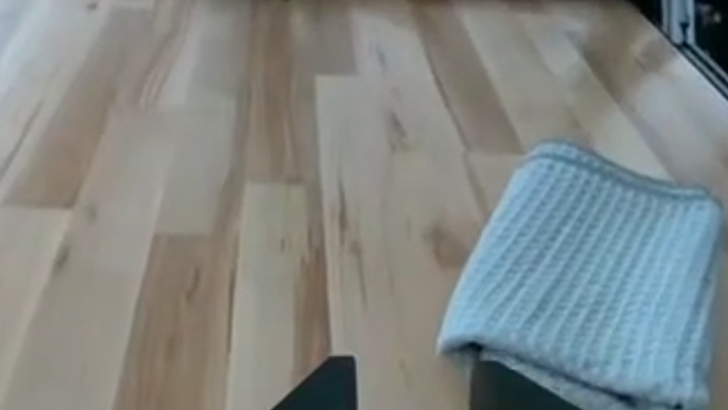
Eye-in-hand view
(1) Is it the case that point 697,355 lies farther from the camera than point 641,119? (yes/no)
Solution: No.
(2) I'd like the distance from the camera to point 272,209. Give it in metres.
Solution: 0.396
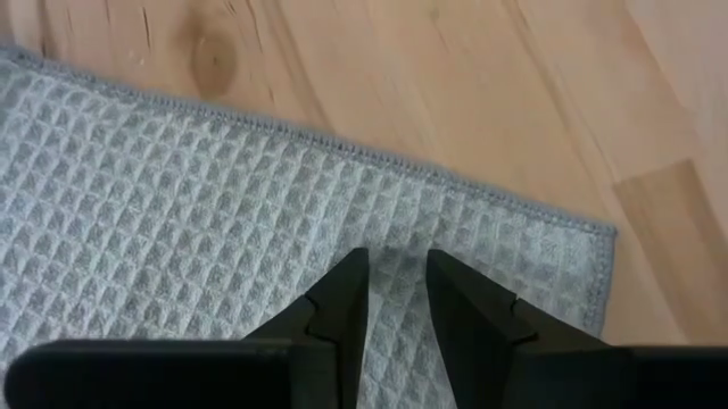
(3) Is it the case that point 383,147 lies farther from the camera than point 356,356? (yes/no)
Solution: Yes.
(4) I'd like the distance from the camera to point 658,231. Give it in metres.
Solution: 0.111
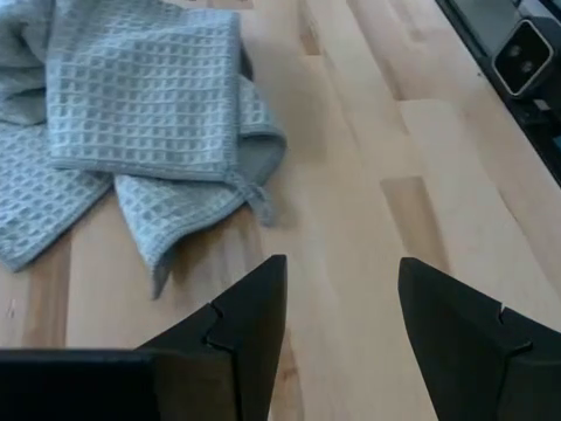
(5) Is it the case that point 145,35 lies farther from the camera than point 11,321? (yes/no)
Solution: Yes.
(6) I'd like the distance from the camera to point 168,99. Give it in metres.
Solution: 0.232
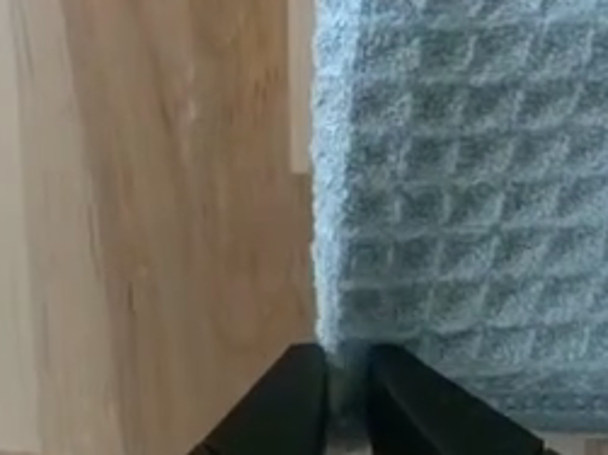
(7) Is it the case that point 318,444 lies farther from the camera than point 260,182? (yes/no)
Solution: No.
(8) I'd like the distance from the camera to point 577,105. Give it in metres.
Solution: 0.093
